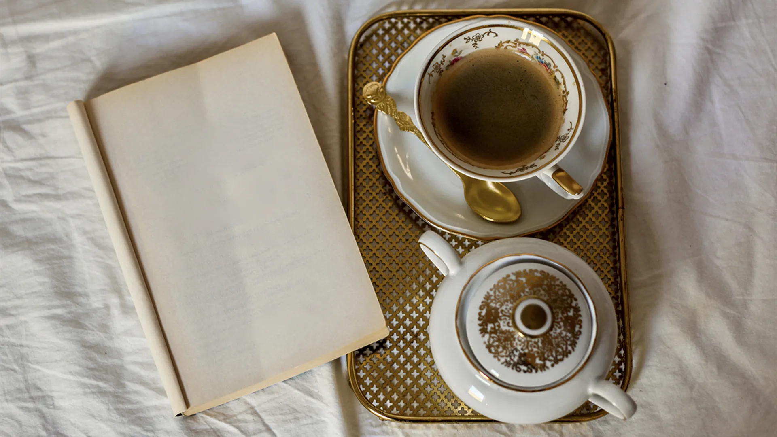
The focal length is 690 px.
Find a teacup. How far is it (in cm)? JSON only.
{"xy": [529, 50], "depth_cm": 41.6}
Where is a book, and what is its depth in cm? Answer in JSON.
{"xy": [226, 226], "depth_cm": 44.5}
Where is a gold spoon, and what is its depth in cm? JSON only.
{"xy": [473, 189], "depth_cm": 43.3}
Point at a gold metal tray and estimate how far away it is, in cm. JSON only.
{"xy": [399, 227], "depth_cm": 44.8}
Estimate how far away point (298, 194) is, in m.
0.446
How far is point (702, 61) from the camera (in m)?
0.472
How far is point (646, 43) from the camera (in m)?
0.473
